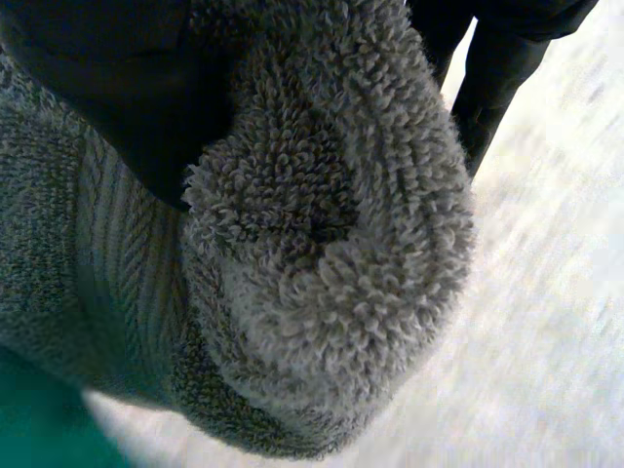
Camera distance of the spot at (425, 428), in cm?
It's about 46.4 cm away.
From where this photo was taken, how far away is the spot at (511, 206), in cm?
It's about 52.9 cm away.
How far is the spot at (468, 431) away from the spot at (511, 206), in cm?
Just about 30.0 cm.
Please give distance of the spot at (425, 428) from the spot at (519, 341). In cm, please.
The distance is about 16.8 cm.
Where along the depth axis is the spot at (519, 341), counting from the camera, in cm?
50.0 cm from the camera.
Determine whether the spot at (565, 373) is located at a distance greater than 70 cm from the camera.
No
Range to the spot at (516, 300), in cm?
Depth: 50.8 cm.
